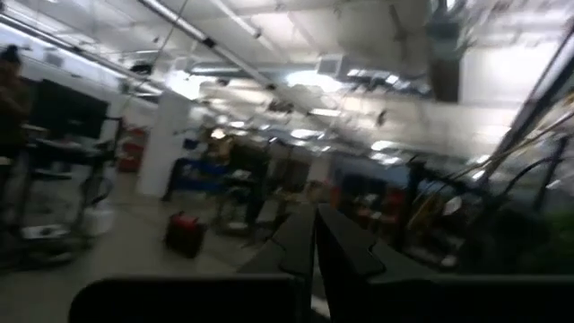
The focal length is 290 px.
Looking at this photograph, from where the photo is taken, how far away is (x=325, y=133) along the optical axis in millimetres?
4818

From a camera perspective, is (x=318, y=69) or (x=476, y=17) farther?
(x=318, y=69)

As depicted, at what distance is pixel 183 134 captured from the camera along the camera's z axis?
5.229 metres

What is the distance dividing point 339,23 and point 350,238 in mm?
3263

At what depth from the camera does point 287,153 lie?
4.898m

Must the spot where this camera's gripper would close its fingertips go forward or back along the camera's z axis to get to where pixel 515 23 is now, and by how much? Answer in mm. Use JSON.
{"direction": "forward", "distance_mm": 2223}

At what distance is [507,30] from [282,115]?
316.7cm

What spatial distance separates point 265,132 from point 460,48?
125.15 inches

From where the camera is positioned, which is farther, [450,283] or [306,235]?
[306,235]

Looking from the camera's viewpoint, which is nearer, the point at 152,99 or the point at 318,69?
the point at 318,69

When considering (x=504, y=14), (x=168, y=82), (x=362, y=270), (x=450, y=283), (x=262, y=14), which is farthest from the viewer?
(x=168, y=82)

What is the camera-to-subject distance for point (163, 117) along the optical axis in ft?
16.654

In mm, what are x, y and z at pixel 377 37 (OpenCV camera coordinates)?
(901, -1311, 2974)

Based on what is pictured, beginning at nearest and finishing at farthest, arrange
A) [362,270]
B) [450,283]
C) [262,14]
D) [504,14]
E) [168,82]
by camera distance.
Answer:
[450,283] < [362,270] < [504,14] < [262,14] < [168,82]

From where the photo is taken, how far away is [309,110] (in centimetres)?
479.0

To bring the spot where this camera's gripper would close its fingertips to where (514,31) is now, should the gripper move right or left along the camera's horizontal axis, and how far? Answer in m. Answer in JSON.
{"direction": "right", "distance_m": 1.869}

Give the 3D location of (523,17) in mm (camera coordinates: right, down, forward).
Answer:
(1846, -1162, 2270)

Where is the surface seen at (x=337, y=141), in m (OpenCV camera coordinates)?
(0.784, -0.379, 4.747)

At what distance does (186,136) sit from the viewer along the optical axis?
5229 mm

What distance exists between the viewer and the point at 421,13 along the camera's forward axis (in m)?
2.558

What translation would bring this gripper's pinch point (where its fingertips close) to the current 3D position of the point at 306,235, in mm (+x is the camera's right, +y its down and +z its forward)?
(-6, -1, -34)

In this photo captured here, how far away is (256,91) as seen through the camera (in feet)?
16.520

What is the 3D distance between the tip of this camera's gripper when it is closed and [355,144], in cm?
470.6

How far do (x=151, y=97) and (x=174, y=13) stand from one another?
215.9 centimetres

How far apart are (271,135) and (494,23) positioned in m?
3.400

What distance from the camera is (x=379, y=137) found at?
457.1 cm

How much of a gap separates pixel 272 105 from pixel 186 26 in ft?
6.341
